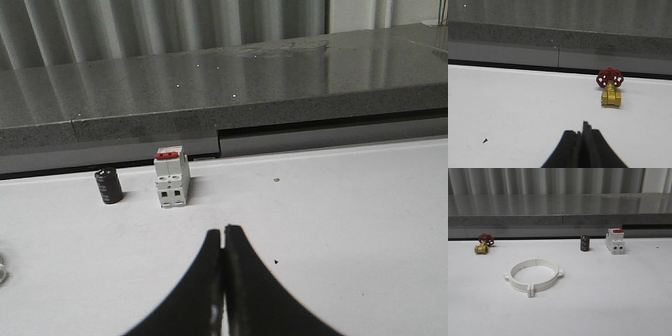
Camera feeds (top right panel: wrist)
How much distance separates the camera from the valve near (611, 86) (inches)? ~19.1 inches
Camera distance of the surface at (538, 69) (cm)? ~60.3 centimeters
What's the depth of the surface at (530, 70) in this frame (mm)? ~593 millimeters
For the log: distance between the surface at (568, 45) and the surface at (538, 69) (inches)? ~3.7 inches
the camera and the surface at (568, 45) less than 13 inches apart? no
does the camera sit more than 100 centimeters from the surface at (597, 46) no
